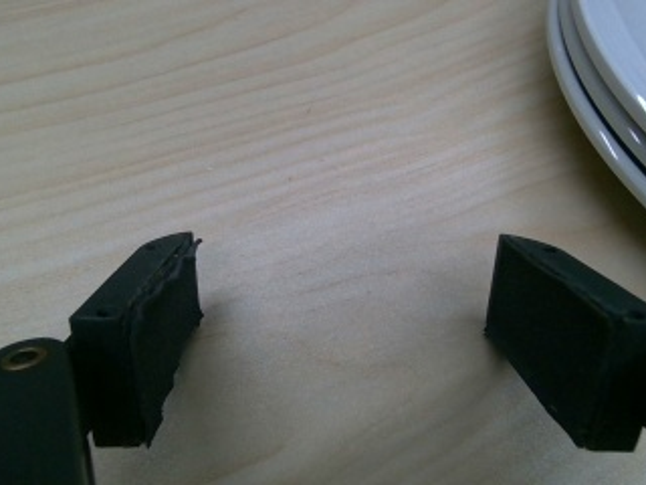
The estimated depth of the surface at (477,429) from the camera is 9.5 cm.
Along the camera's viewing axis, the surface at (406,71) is 15.1 cm out.
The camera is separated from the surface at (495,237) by 11.9 cm.
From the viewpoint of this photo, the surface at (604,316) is 6.3 cm away.
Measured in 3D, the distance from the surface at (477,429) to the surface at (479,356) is 1.6 cm.
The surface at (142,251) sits 8.1 cm from the camera.
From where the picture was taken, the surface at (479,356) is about 10.3 cm away.
